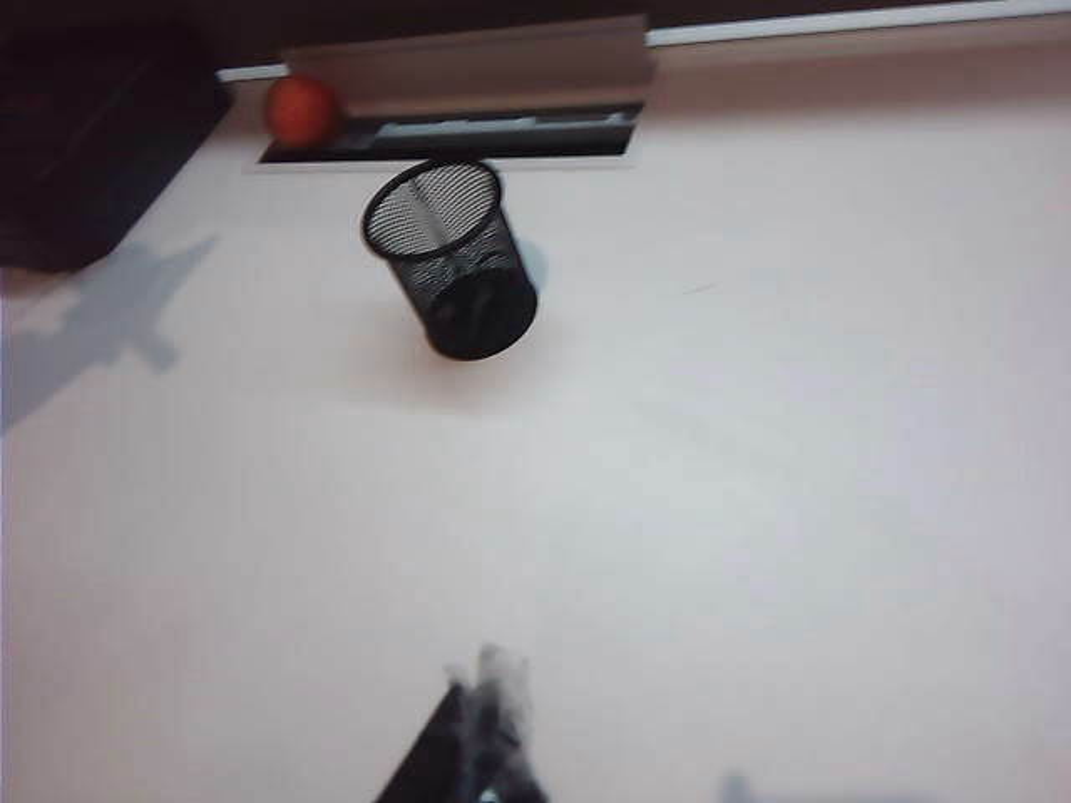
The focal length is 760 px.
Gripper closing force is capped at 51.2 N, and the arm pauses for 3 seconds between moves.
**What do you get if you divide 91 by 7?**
13

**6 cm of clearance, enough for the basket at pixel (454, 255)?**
nope

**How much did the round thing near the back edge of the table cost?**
The photo can't tell me that.

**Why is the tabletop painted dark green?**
The tabletop isn't dark green; it's a pale, whitish colour.

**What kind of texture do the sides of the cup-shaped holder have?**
Its sides are a fine see-through mesh.

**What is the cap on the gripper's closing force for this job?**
The closing force is capped at 51.2 N.

